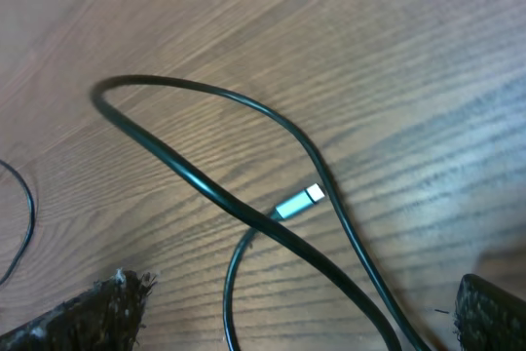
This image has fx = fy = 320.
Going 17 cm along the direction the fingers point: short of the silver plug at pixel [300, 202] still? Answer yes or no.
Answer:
No
